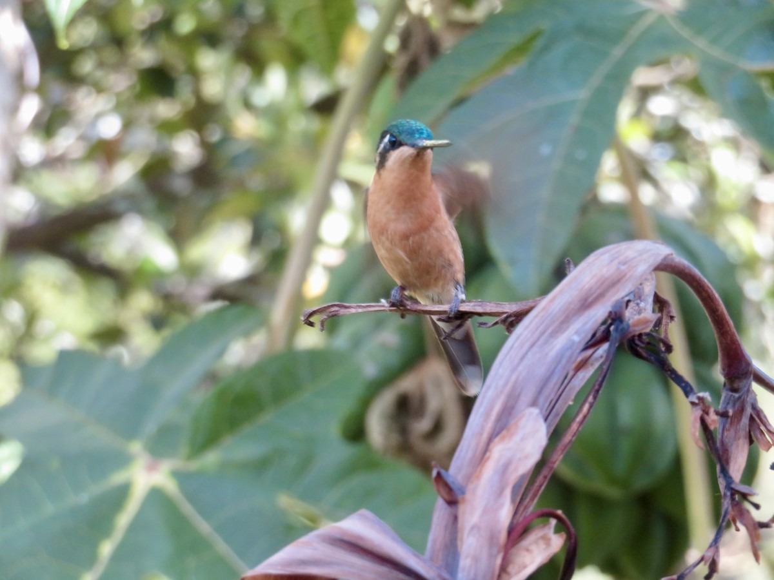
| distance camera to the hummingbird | 40.8 centimetres |
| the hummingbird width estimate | 2.6 centimetres |
